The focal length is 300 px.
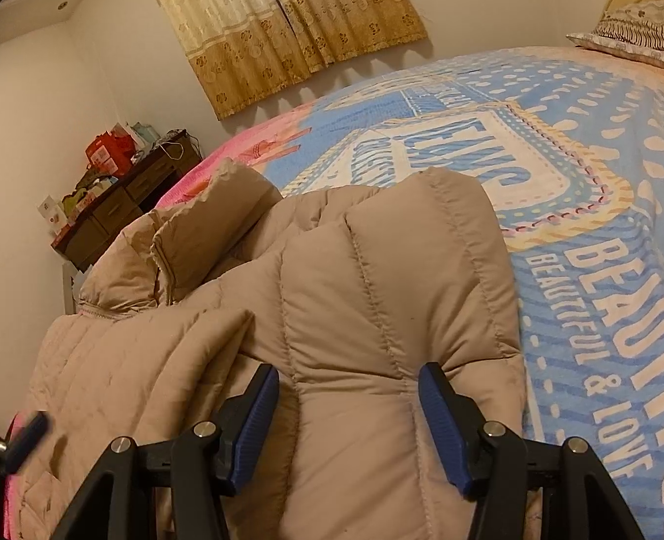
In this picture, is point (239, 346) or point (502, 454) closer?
point (502, 454)

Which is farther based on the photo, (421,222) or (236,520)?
(421,222)

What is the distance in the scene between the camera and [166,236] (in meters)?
0.19

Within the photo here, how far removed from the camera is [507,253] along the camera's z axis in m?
0.11

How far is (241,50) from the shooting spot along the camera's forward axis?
1.48m

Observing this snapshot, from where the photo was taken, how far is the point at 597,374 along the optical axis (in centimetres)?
8.1

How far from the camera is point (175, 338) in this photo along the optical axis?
116mm

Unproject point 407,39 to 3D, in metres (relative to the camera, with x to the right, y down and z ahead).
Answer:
(0.413, -1.341, 1.351)

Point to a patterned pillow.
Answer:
(639, 36)

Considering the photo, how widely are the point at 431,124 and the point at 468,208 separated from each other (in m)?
0.28

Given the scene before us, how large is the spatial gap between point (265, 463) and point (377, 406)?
0.05 m

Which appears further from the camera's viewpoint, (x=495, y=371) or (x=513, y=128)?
(x=513, y=128)

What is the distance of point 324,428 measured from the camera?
0.10m

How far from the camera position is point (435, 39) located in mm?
1348

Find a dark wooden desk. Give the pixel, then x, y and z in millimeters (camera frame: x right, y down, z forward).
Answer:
(118, 213), at (-1127, -313, 1303)

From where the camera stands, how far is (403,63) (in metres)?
1.50

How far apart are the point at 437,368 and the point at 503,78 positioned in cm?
61.1

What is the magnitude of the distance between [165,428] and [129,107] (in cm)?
268.1

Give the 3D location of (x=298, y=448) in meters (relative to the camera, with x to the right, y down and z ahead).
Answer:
(-0.013, 0.064, 0.097)
